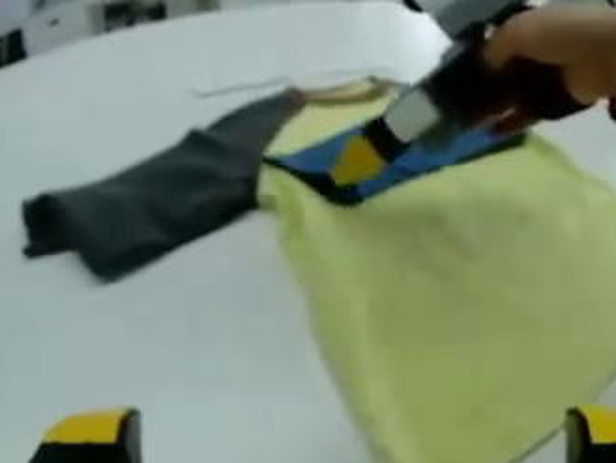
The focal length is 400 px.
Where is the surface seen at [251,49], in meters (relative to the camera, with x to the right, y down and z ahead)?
(-0.100, -0.305, 0.620)

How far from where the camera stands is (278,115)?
1.333ft

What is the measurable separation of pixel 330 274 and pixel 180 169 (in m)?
0.166

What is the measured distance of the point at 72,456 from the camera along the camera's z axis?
0.069 meters

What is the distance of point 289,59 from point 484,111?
441 mm

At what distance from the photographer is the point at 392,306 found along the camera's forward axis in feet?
0.747

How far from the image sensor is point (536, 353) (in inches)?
7.75

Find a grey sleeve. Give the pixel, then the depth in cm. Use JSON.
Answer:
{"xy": [139, 199], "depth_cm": 29.0}

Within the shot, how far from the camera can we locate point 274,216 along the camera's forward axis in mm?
290

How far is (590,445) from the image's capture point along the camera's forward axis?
0.070 metres

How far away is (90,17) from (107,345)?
2.269 meters

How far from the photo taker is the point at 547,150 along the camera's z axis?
379 mm

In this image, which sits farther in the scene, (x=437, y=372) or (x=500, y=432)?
(x=437, y=372)

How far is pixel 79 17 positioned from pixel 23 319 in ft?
7.098

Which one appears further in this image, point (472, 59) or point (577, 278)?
point (577, 278)

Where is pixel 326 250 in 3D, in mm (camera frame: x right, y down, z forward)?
(12, 12, 261)

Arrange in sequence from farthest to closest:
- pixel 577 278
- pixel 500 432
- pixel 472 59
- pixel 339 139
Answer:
pixel 339 139
pixel 577 278
pixel 472 59
pixel 500 432

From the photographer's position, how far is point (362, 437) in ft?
0.554
